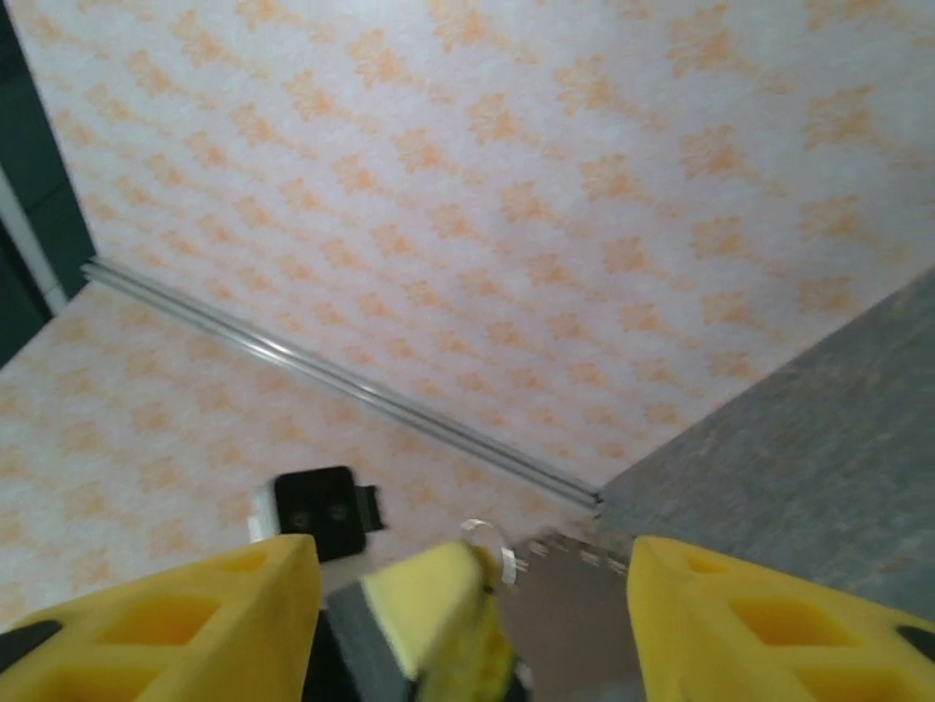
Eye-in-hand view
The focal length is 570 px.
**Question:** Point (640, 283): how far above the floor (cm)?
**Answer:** Its height is 18.6 centimeters.

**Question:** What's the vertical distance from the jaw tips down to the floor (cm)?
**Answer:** The tips are 34.7 centimeters up.

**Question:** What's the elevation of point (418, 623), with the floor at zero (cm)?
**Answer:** It's 33.5 centimeters up.

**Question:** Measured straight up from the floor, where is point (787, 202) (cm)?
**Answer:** It's 13.5 centimeters up.

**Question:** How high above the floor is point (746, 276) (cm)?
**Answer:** Its height is 10.8 centimeters.

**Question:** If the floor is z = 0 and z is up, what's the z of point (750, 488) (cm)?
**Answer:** It's 0.0 centimeters up.

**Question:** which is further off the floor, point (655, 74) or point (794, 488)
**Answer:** Point (655, 74) is higher.

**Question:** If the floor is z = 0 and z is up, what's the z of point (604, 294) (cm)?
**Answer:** Its height is 21.0 centimeters.

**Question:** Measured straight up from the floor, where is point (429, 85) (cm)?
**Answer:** It's 47.3 centimeters up.

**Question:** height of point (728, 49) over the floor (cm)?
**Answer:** Its height is 26.1 centimeters.

